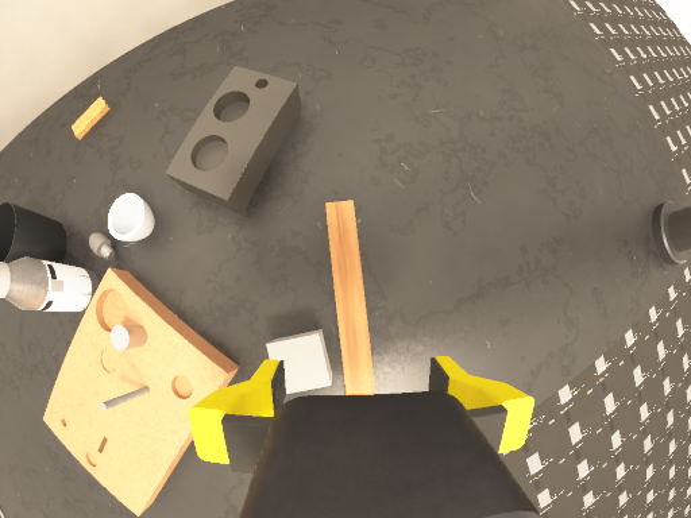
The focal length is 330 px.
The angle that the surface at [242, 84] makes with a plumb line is 88 deg.
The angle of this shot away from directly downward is 8 deg.
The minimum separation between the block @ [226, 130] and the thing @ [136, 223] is 1.4 in.
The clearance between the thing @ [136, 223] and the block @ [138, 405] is 1.1 in.
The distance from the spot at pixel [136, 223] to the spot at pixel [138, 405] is 7.1 in.
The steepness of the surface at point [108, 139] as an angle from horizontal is 0 deg.
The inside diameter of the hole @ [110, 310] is 1.6 in.
